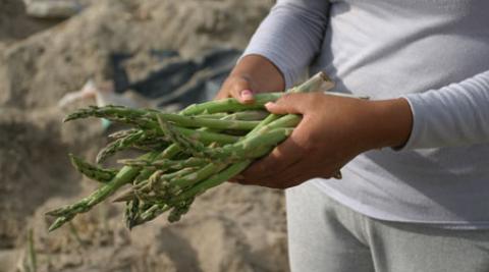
Query: Distance of the asparagus bundle held in arms at pixel 181,152 from the lens? Round it.
Result: approx. 44 inches
Query: How long is the asparagus bundle held in arms at pixel 181,152 physically? Round it.
Result: approx. 11 inches
